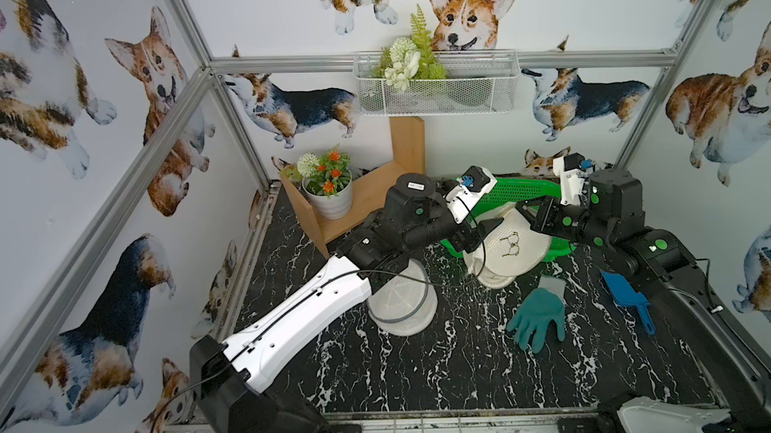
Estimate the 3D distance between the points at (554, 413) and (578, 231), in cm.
45.8
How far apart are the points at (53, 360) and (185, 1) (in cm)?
75.1
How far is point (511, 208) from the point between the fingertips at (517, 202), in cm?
2.0
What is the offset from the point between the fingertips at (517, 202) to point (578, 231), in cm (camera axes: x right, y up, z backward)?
7.0, -4.8, 11.9
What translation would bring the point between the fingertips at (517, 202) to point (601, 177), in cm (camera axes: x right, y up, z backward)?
7.9, 3.3, 17.8
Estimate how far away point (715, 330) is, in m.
0.437
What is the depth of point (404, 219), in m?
0.515
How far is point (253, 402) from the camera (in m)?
0.406
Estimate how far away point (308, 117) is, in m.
1.088
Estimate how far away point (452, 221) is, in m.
0.597
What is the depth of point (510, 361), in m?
0.867
